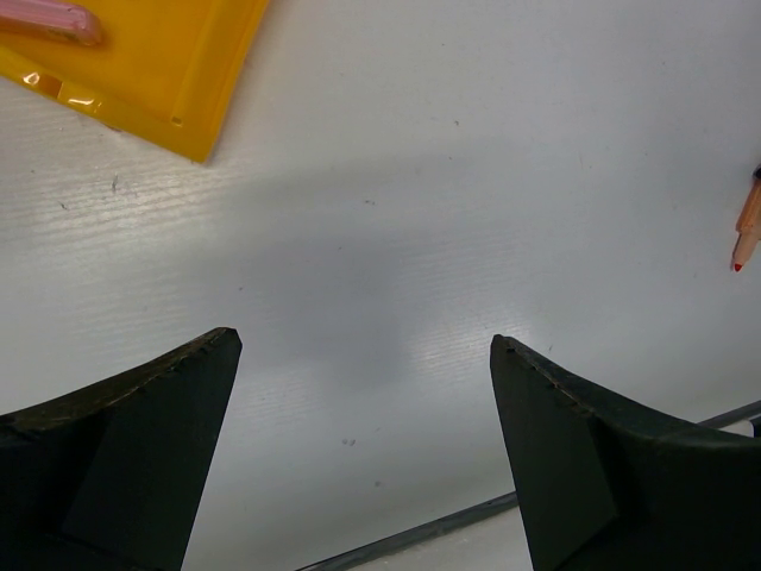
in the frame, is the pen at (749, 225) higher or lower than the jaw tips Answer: higher
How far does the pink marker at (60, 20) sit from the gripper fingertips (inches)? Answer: 8.2 inches
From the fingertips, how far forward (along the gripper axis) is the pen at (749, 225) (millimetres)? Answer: 210 millimetres
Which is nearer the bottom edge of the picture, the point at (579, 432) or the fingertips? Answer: the point at (579, 432)
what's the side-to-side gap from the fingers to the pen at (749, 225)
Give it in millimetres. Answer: 316 millimetres to the right
